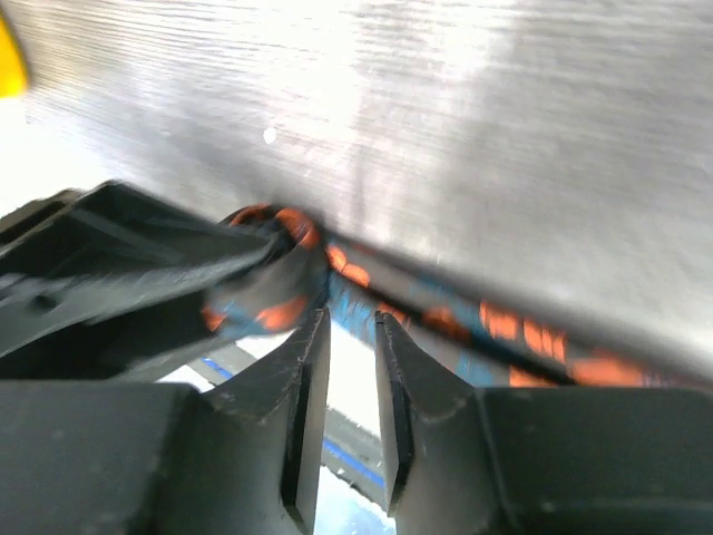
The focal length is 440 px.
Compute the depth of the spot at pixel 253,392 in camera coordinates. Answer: 76 millimetres.
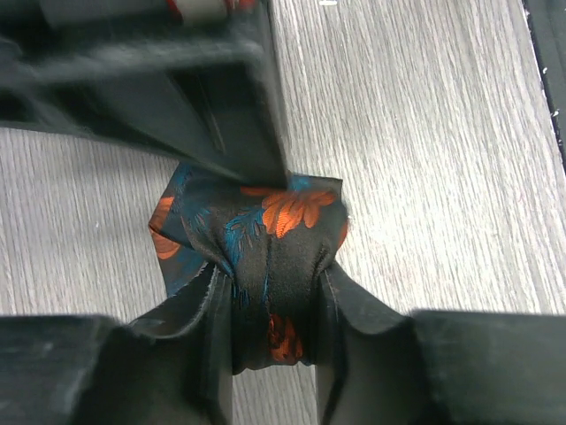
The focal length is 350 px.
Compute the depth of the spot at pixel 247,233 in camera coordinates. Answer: 117 millimetres.
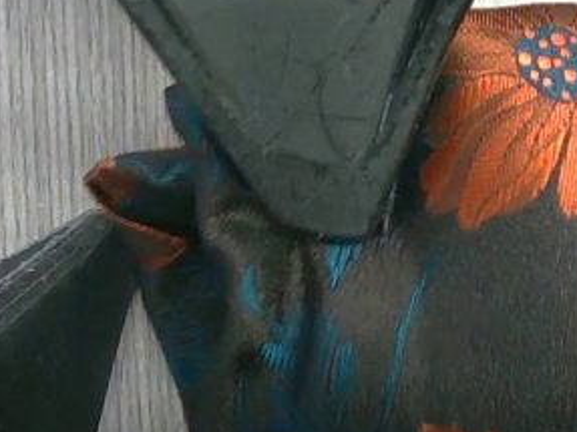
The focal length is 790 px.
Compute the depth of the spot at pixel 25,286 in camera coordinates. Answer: 111 millimetres.
